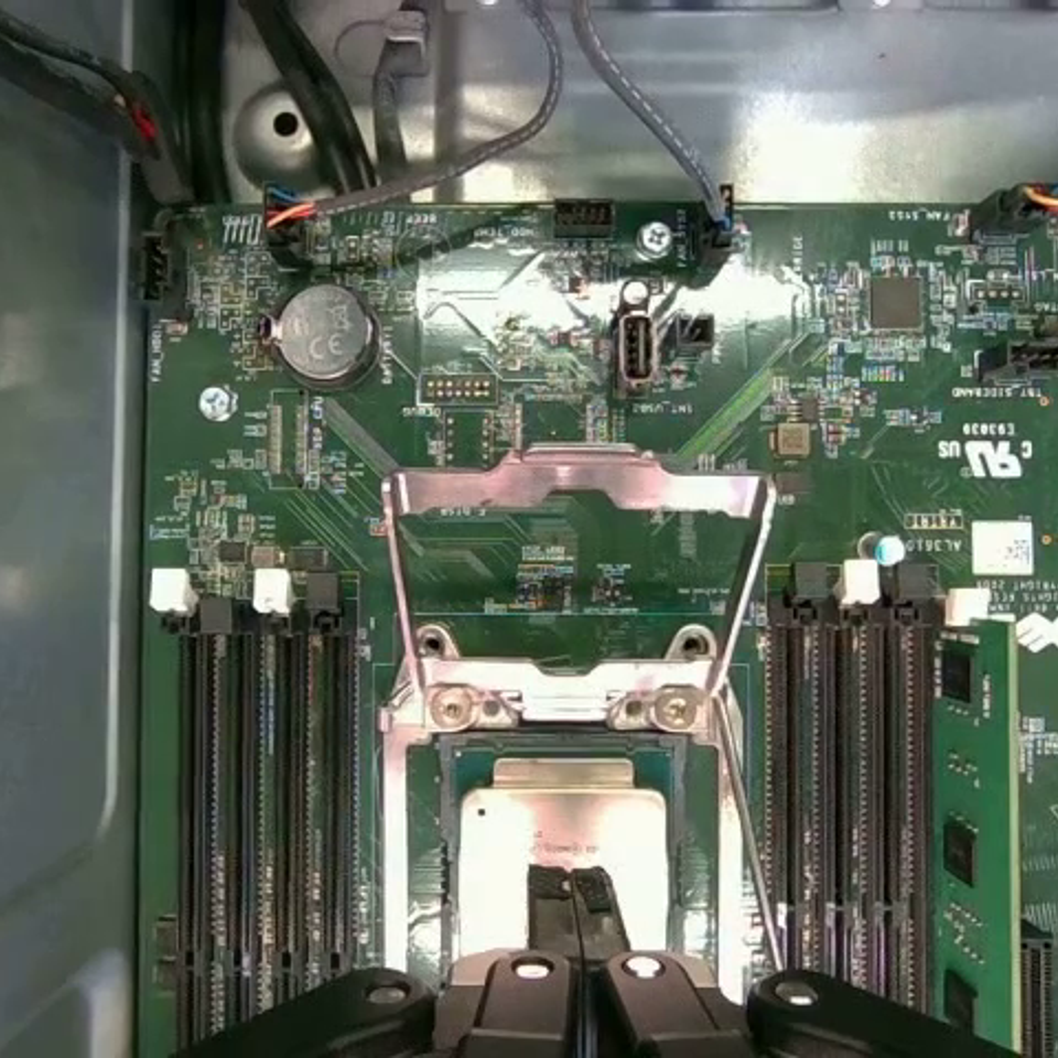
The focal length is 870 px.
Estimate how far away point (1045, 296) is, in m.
0.187
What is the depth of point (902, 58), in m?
0.203
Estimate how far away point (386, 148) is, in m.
0.206
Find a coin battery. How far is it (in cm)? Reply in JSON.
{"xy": [325, 331], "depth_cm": 18.1}
